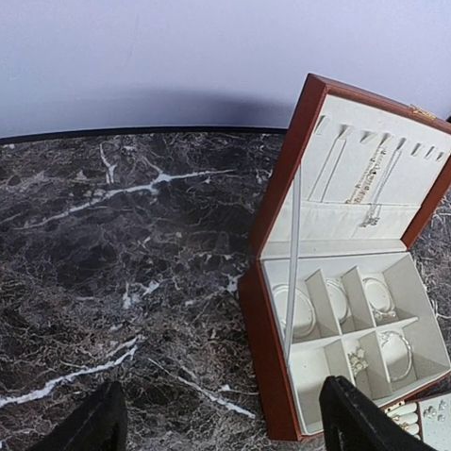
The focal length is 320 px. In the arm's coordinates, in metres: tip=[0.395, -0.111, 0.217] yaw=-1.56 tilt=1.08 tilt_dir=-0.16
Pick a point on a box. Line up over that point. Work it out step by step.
Box: at (367, 162)
Where the gripper would land: (155, 417)
Gap right in the image ~ 0.158 m
Gap up in the image ~ 0.202 m
Image right, in the arm's axes = (cos(yaw), sin(yaw)) = (cos(-1.56), sin(-1.56)) = (0.011, -1.000)
Image up, in the arm's axes = (-sin(yaw), cos(yaw)) = (1.000, 0.011)
Move = gap right * image right + gap up * image up = 0.158 * (0.011, -1.000) + 0.202 * (1.000, 0.011) = (0.204, -0.156) m
New position = tip + move = (0.395, -0.111) + (0.204, -0.156) = (0.599, -0.267) m
Length of the move = sqrt(0.204**2 + (-0.156)**2) = 0.257 m
Lined up before moving (within 0.02 m)? 0.257 >= 0.02, so no
